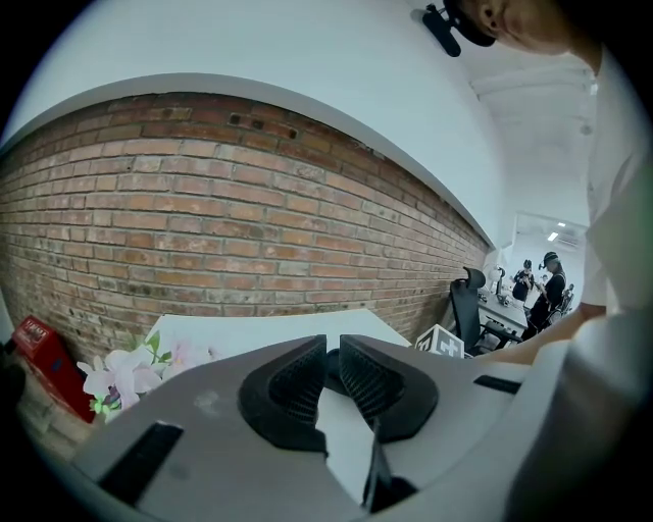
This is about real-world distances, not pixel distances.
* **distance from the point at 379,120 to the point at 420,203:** 54.1 cm
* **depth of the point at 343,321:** 56.9 cm
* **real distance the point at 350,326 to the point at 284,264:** 33.3 cm
